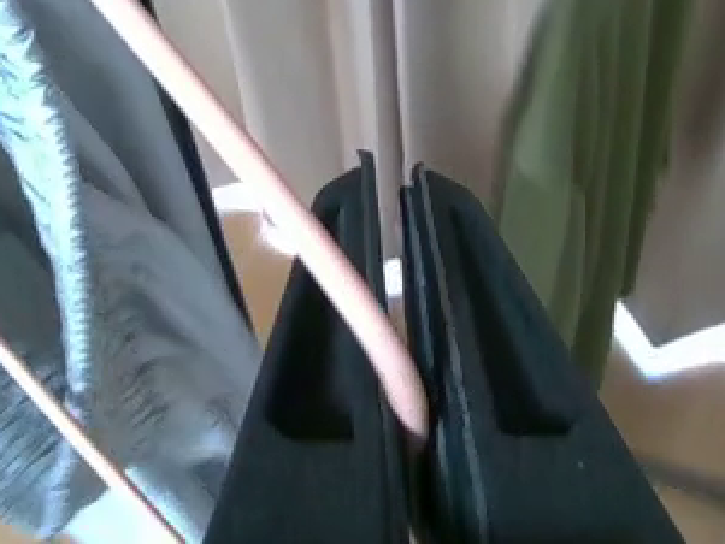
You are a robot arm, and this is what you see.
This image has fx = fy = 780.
Looking through the camera, the surface at column 702, row 424 is about 107.4 cm away.
distance from the surface at column 702, row 417 to the surface at column 702, row 424 is roughly 1.1 cm
From the viewpoint of this photo, the surface at column 475, row 73 is 90.9 cm away.
Measured from the camera, the surface at column 702, row 417 is 108.0 cm away.
Measured from the camera, the farther of the surface at column 706, row 75 and the surface at column 702, row 297 is the surface at column 702, row 297.
The camera sees the surface at column 680, row 244 at a depth of 98.0 cm.
From the lens, the surface at column 663, row 403 is about 109.3 cm away.
